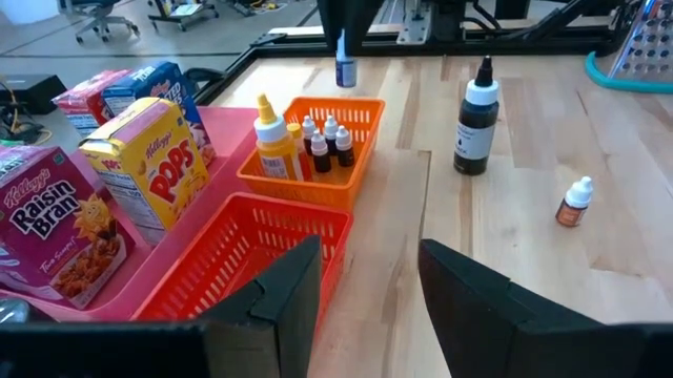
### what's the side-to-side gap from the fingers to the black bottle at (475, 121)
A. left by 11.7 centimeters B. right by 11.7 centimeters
B.

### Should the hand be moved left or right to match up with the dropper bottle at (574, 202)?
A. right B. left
A.

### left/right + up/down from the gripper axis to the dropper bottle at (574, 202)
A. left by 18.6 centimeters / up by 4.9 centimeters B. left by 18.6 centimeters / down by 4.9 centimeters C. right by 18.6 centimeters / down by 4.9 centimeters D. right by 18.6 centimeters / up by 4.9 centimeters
C.

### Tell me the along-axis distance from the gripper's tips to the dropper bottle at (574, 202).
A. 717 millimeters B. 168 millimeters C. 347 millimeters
B.

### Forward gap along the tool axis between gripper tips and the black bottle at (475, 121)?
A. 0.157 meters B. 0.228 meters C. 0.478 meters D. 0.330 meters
B.

